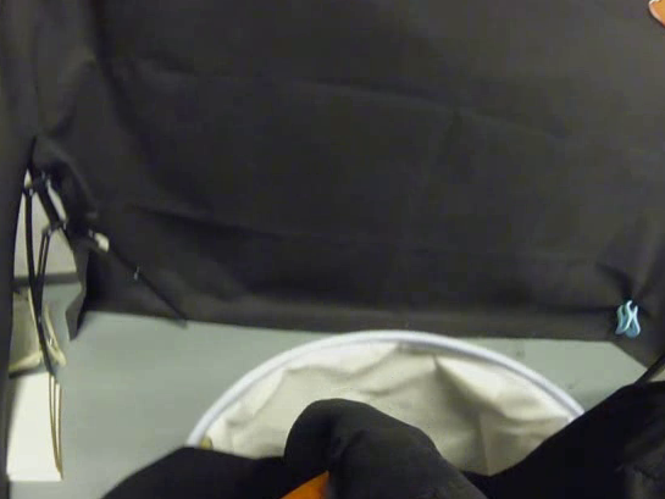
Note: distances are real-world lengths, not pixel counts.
The spot at pixel (571,162) lies at a distance from the spot at pixel (557,88) of about 17.6 centimeters.
The estimated depth of the spot at pixel (384,278) from the camera is 87.7 centimeters.
From the viewpoint of this photo, the spot at pixel (110,176) is 66.7 centimeters away.
Of the spot at pixel (571,162) and the spot at pixel (348,276), the one with the larger depth is the spot at pixel (348,276).
The distance between the lens and the spot at pixel (369,54) is 57.7 centimeters.
